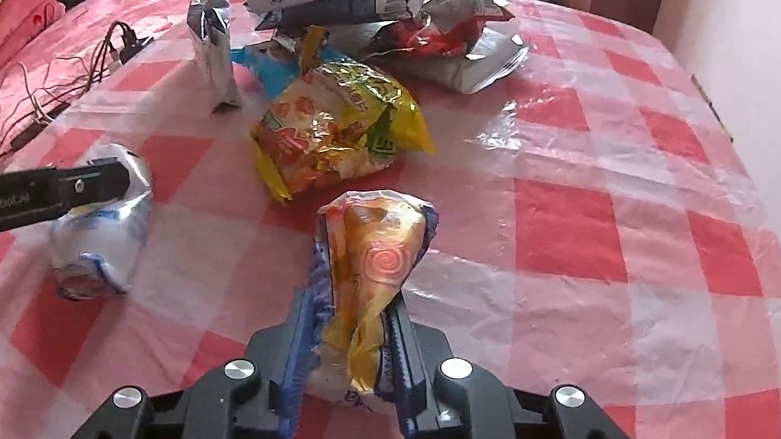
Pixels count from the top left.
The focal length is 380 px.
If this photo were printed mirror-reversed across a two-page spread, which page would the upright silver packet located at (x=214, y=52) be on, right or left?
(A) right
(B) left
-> (A)
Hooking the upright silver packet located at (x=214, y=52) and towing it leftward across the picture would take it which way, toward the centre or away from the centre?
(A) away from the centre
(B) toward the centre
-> (A)
